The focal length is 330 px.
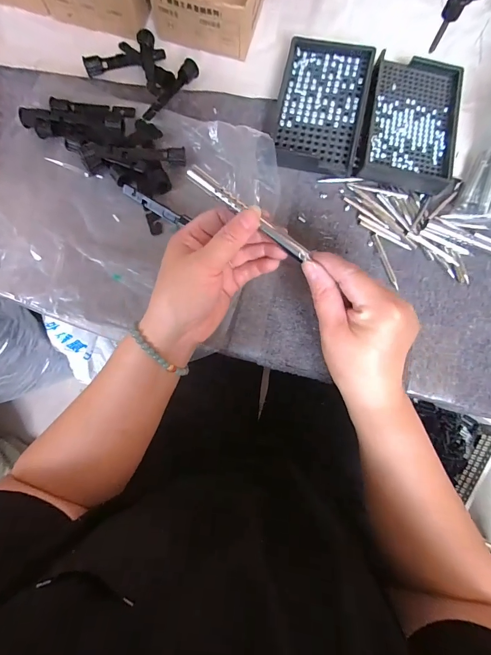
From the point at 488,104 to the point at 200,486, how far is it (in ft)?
1.93

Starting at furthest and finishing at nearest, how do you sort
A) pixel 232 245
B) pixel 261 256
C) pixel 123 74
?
pixel 123 74
pixel 261 256
pixel 232 245

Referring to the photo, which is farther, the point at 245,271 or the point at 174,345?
the point at 245,271

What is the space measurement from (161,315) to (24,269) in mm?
176

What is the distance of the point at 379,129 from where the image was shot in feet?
1.10

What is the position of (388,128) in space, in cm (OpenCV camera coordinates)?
(14.7, -20.4, 33.8)

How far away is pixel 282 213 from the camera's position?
34.0 cm

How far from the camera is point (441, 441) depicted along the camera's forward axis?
0.85m

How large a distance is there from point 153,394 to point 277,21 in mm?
437

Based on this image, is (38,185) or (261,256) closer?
(261,256)

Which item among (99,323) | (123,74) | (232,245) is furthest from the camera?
(123,74)

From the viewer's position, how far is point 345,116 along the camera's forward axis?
340 millimetres

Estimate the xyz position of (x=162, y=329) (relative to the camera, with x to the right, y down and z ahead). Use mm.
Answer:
(-61, 2, 241)

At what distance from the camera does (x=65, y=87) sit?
35.0 cm

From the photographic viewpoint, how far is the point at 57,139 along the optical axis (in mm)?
342

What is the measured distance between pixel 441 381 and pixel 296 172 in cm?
25.8

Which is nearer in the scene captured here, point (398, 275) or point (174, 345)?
point (174, 345)

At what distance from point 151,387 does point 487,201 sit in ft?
1.23

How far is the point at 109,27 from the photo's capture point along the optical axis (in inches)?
14.11

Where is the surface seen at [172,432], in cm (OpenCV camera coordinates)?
(-10.9, 15.6, 48.9)

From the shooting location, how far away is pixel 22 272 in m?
0.32

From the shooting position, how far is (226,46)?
354 mm
